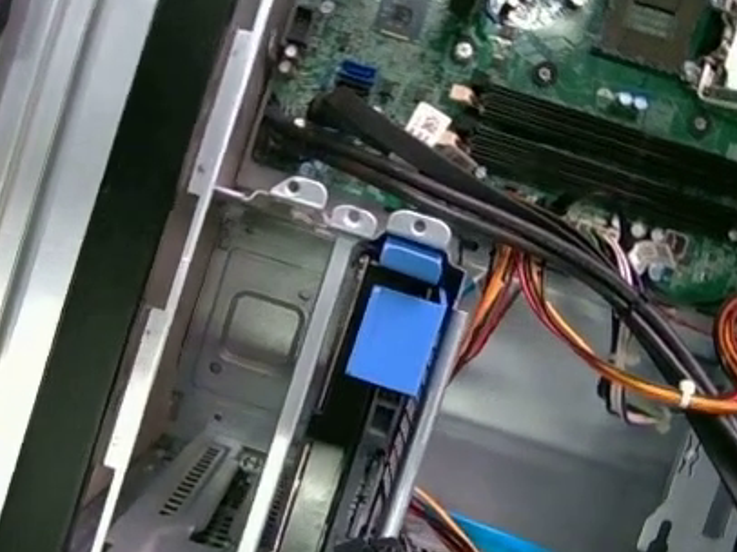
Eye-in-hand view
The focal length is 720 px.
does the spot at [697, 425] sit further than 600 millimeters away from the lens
No
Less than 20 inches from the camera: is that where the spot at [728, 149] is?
Yes
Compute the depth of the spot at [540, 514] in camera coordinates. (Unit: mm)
~359 millimeters
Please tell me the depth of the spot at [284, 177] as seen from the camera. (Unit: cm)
~34.0 centimeters
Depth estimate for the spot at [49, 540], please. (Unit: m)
~0.181 meters
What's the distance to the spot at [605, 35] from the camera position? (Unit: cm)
~33.4 centimeters
